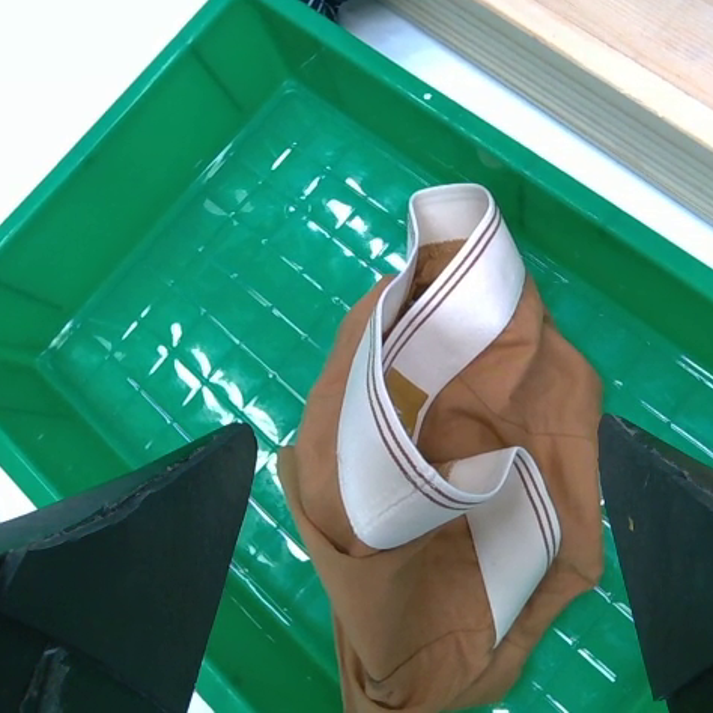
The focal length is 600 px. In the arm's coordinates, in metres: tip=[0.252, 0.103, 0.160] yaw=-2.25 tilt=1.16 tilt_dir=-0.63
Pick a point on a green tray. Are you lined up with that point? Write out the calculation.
Green tray: at (163, 295)
Going straight down, the gripper lands at: (461, 466)
Offset right in the picture ≈ -0.167 m
Offset up in the picture ≈ 0.102 m
Picture right, in the arm's axes = (cos(yaw), sin(yaw)) = (cos(-2.25), sin(-2.25)) = (-0.628, -0.778)
Picture up, in the arm's axes = (-sin(yaw), cos(yaw)) = (0.778, -0.628)
Move = offset right * picture right + offset up * picture up = -0.167 * (-0.628, -0.778) + 0.102 * (0.778, -0.628) = (0.184, 0.066) m
Goal = tip + move = (0.252, 0.103) + (0.184, 0.066) = (0.436, 0.169) m
Length of the move = sqrt(0.184^2 + 0.066^2) = 0.195 m
Lined up (within 0.02 m)? 0.195 >= 0.02, so no
